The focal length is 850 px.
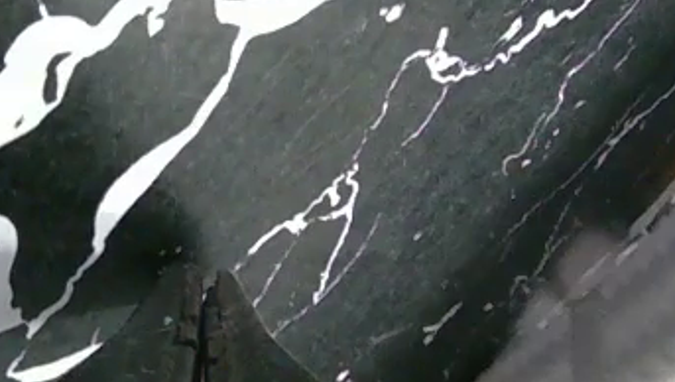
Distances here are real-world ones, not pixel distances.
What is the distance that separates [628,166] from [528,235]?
0.03m

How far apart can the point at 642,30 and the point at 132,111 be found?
116mm

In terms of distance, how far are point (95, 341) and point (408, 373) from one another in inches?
4.86

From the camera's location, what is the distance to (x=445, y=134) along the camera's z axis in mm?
167

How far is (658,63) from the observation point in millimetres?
200

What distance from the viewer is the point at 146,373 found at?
9.1cm

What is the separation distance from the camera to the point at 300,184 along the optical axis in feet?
0.49

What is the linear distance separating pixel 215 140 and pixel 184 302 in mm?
25

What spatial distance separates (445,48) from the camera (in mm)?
146

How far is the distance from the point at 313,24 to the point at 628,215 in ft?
0.56

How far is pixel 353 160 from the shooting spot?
154 millimetres

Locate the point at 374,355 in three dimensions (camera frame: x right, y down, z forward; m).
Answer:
(0.009, 0.043, 0.227)

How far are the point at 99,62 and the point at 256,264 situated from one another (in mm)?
66

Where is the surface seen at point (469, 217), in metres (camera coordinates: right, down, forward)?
(0.029, 0.006, 0.200)

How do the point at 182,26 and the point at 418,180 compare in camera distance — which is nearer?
the point at 182,26

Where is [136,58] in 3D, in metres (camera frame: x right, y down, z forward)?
(-0.026, -0.017, 0.107)

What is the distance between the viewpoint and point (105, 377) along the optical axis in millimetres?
88

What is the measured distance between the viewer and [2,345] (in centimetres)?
13.1

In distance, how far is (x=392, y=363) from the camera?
0.780 ft
